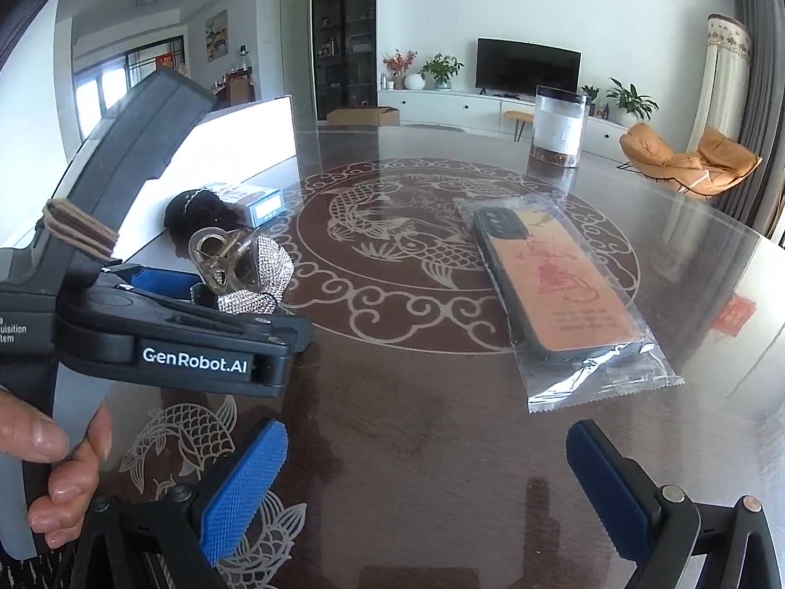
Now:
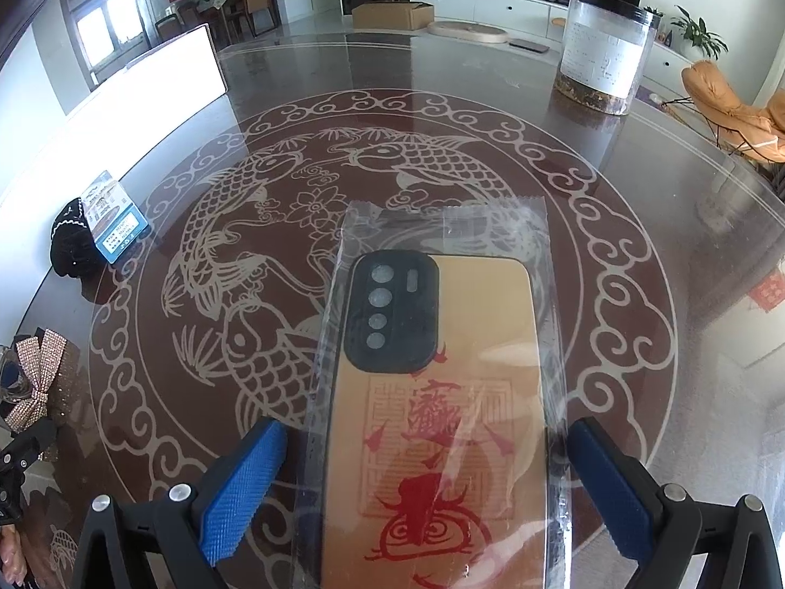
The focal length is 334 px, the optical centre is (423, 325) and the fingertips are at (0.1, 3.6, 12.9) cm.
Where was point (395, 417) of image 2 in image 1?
[524, 250]
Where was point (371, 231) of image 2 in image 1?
[470, 208]
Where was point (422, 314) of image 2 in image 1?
[516, 226]
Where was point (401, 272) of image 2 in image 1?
[499, 214]
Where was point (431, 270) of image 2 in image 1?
[512, 214]
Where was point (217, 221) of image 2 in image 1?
[358, 207]
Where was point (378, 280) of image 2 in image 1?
[491, 216]
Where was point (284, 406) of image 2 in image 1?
[454, 263]
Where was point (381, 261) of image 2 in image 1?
[489, 211]
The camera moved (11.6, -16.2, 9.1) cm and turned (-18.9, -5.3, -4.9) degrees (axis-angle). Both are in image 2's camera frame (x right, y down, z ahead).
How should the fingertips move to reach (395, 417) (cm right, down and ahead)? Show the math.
Same point in image 1: (524, 250)
Lens distortion: small
With the camera's turn undone = (524, 250) rotated by (18.9, 5.3, 4.9) degrees = (589, 127)
Parallax in y = 127 - 417 = -290 px
Pixels from centre = 127 - 325 = -198 px
Depth = (focal length × move down - pixels from centre × move ahead) / parallax = (334 × (-16.2) - (-198) × 9.1) / (-290) = (-5410.8 - (-1801.8)) / (-290) = -3609 / (-290) = 12.4 cm
Right of the camera = (x - centre x) × depth / focal length = (395 - 423) × 12.4 / 334 = -1.0 cm
Down from the camera = (y - centre y) × depth / focal length = (417 - 325) × 12.4 / 334 = 3.4 cm
From the fingertips = (right, down, depth) - fingertips = (-1.0, 3.4, 12.4) - (0.1, 3.6, 12.9) = (-1.1, -0.2, -0.5) cm
If I closed now, would that point be between the fingertips? yes
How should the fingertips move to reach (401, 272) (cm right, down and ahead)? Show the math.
Same point in image 1: (499, 214)
Lens distortion: too large to triangulate
Depth ≈ 14.7 cm
Right of the camera = (x - centre x) × depth / focal length = (401 - 423) × 14.7 / 334 = -1.0 cm
Down from the camera = (y - centre y) × depth / focal length = (272 - 325) × 14.7 / 334 = -2.3 cm
From the fingertips = (right, down, depth) - fingertips = (-1.0, -2.3, 14.7) - (0.1, 3.6, 12.9) = (-1.1, -5.9, 1.8) cm
If I closed now, would that point be between the fingertips? no
